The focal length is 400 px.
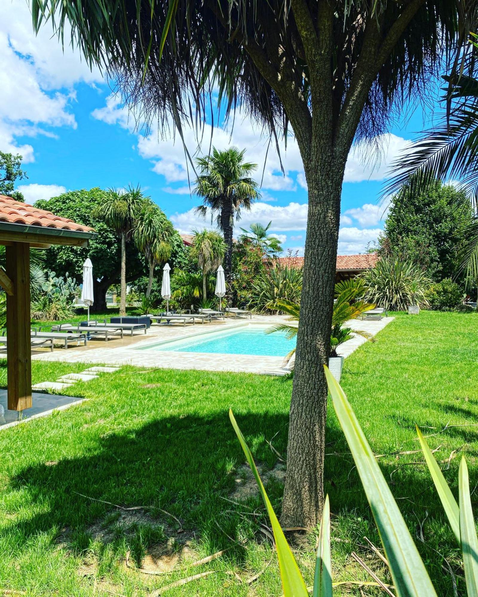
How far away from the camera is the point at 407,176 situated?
434cm

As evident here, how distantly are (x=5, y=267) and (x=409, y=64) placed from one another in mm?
7939

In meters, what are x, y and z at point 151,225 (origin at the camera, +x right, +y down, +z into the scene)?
(-4.23, -3.55, 19.16)

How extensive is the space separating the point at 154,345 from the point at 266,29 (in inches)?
410

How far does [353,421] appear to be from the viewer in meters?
0.86

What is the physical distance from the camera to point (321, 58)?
249 cm

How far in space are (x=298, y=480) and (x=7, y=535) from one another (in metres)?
2.01

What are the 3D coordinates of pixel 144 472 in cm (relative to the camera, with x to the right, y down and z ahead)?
(-86, 159, 362)

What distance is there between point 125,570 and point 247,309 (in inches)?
817

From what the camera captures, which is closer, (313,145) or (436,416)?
(313,145)

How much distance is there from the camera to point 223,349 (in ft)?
41.3

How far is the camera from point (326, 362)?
2.63 metres

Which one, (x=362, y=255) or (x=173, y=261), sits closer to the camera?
(x=173, y=261)

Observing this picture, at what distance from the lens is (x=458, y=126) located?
14.0ft

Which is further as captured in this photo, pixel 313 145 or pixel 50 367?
pixel 50 367

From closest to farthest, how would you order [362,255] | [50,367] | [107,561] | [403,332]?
[107,561], [50,367], [403,332], [362,255]

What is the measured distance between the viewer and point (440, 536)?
2.64 m

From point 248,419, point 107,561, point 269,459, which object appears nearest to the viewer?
point 107,561

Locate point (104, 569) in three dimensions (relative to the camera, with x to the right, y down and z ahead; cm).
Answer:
(-82, 164, 239)

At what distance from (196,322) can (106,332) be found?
7.03 meters

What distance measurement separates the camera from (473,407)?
207 inches

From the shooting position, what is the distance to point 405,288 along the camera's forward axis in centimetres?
2155

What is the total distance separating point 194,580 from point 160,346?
10.2 meters
